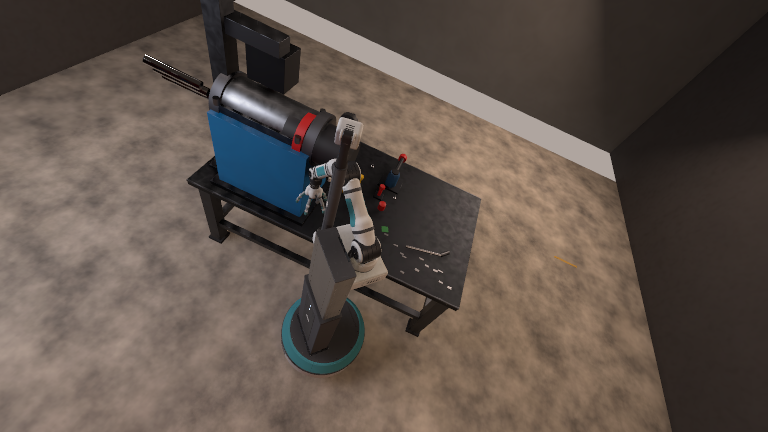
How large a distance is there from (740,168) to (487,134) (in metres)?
2.773

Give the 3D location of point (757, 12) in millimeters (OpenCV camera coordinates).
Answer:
(4597, -2505, 3891)

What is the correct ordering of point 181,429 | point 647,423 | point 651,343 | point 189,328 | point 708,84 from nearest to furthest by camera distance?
point 181,429 → point 189,328 → point 647,423 → point 651,343 → point 708,84

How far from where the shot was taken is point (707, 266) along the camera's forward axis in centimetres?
318.7

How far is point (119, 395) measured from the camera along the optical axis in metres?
1.962

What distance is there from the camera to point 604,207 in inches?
182.01

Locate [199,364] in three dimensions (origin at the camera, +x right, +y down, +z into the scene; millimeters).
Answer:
(-1265, 1018, 2168)

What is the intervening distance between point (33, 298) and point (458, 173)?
4.063 meters

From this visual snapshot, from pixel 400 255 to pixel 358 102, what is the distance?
2983 mm

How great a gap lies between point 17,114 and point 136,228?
1715 mm

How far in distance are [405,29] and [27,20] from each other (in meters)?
4.601

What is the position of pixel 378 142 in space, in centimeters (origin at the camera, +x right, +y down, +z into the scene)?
(-7.1, -94.8, 407.9)

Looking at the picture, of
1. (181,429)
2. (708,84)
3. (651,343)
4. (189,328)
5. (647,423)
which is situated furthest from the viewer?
(708,84)

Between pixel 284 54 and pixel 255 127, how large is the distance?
0.411m

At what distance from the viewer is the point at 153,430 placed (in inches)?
75.25

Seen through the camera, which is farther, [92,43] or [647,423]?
[92,43]

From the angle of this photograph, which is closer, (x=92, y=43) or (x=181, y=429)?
(x=181, y=429)

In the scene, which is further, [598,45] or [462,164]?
[598,45]

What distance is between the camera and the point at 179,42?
4160mm

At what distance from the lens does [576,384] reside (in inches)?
112.28

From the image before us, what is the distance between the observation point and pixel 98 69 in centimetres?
349.3

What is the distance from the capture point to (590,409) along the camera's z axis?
2.750 metres

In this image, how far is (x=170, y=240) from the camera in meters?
2.609
